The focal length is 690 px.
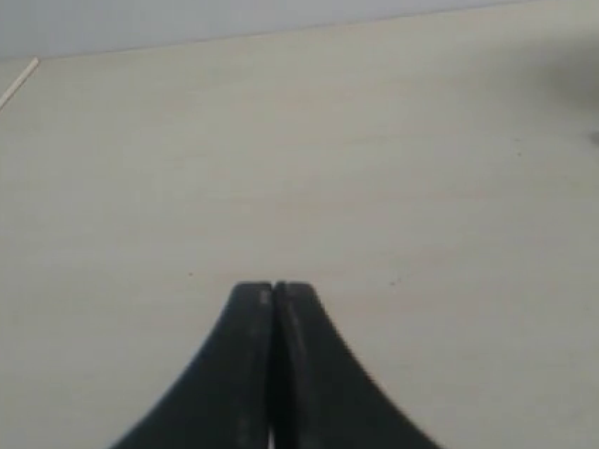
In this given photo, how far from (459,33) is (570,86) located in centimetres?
12.8

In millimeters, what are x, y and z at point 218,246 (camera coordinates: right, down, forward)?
(-50, 13, 428)

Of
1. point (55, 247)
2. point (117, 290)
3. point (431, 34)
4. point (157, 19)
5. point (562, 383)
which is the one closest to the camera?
point (562, 383)

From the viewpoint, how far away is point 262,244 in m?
0.424

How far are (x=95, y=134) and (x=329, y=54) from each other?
0.707 feet

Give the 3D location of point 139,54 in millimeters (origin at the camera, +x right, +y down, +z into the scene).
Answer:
(-160, -169, 675)

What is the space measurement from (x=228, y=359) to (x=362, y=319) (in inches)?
11.09

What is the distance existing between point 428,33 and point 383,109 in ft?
0.432

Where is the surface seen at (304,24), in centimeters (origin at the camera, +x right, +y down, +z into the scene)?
(0.5, -19.4, 65.9)

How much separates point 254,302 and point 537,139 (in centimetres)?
40.0

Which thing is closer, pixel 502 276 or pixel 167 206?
pixel 502 276

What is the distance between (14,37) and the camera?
0.686 m

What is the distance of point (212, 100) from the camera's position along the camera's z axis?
0.575 m

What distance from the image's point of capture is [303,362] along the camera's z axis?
92 mm

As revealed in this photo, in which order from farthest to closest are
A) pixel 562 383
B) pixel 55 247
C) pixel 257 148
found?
1. pixel 257 148
2. pixel 55 247
3. pixel 562 383

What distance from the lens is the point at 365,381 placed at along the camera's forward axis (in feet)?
0.290

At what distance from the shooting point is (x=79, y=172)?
0.518 m

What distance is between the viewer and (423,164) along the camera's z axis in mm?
463

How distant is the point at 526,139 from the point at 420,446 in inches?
16.67

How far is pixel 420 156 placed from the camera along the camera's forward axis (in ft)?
1.544

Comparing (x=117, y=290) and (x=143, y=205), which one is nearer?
(x=117, y=290)

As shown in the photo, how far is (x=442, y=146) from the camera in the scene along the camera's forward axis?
0.475 meters

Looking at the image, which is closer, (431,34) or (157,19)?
(431,34)
